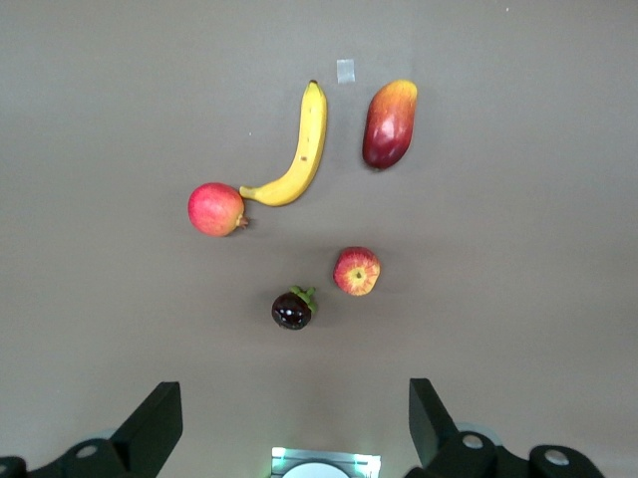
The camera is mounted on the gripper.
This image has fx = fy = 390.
- 3 centimetres of clearance, enough for the pinkish-red round fruit seen at column 215, row 204? True or false?
= False
- how wide would u say the apple seen at column 357, row 268 is
I need it in centimeters. Leave out the unit.
= 6.2
- Need depth of the pinkish-red round fruit seen at column 215, row 204 from the camera. I need it in centimeters. Leave out the unit.
= 52.9
- Please tell me the depth of the banana seen at column 284, row 189 as seen from the camera. I need it in centimeters. Leave out the unit.
= 55.3
